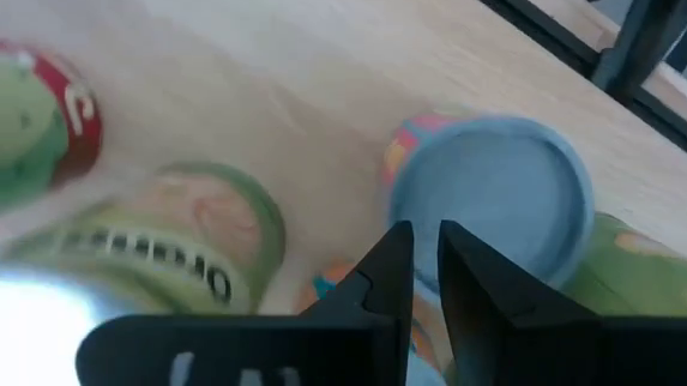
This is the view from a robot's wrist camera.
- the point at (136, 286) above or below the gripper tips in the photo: Below.
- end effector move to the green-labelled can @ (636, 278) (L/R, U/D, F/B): Right 7.2 cm; down 2.3 cm; forward 1.4 cm.
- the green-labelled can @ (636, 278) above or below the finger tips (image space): Below.
